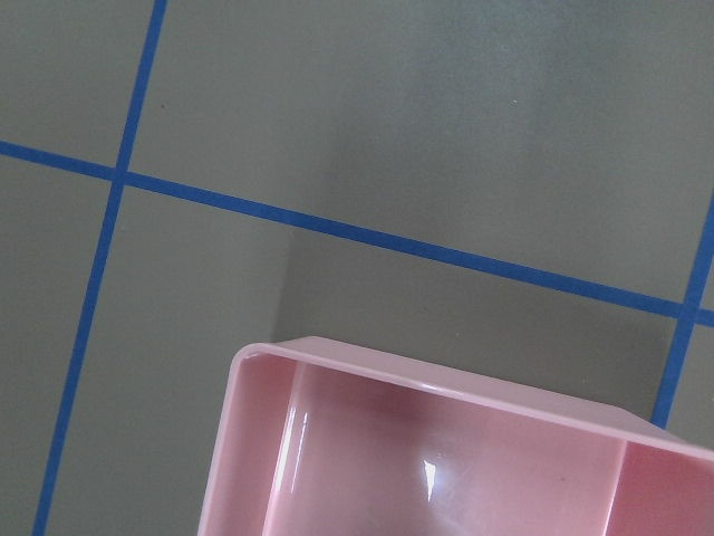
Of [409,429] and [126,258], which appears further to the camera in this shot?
[126,258]

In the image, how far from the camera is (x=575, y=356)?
339 millimetres

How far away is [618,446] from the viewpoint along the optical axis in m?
0.33

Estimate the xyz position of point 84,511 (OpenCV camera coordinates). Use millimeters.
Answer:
(-208, 187, 391)

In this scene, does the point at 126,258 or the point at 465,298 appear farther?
the point at 126,258

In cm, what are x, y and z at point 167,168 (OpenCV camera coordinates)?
(-14.0, -7.2, 37.9)

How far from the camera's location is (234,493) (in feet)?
0.95

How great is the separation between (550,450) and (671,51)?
0.27m

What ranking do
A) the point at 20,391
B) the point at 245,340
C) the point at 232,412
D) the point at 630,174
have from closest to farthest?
the point at 232,412 < the point at 630,174 < the point at 245,340 < the point at 20,391

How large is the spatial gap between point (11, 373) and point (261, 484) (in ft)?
0.73

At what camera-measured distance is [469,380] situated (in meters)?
0.31

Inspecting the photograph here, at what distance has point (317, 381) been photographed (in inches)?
14.20

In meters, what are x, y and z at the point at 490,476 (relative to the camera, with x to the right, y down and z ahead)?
(0.088, 0.140, 0.344)

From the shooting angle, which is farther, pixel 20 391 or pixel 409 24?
pixel 20 391

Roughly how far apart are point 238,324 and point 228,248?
55 mm

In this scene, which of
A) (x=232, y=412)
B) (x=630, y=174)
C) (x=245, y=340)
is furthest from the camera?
(x=245, y=340)

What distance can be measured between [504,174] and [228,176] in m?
0.19

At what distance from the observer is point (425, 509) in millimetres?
351

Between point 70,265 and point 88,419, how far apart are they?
0.385 ft

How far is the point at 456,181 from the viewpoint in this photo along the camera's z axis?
349mm

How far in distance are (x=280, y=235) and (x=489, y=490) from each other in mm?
225

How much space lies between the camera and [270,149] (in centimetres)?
36.7

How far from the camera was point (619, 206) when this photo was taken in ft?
1.10
